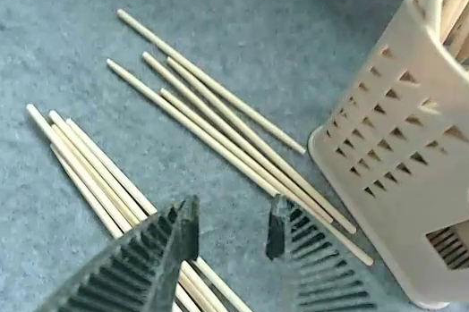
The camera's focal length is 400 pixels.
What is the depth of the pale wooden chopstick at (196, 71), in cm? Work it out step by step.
Real span ≈ 19.3 cm
Endpoints: (117, 11), (304, 153)
Span in the image = √((304 − 117)² + (153 − 11)²) = 235 px
Depth = focal length × real span ÷ span in the image = 400 × 19.3 ÷ 235 = 32.9 cm
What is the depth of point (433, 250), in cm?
21.8
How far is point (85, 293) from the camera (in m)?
0.086
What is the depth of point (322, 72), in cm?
33.9
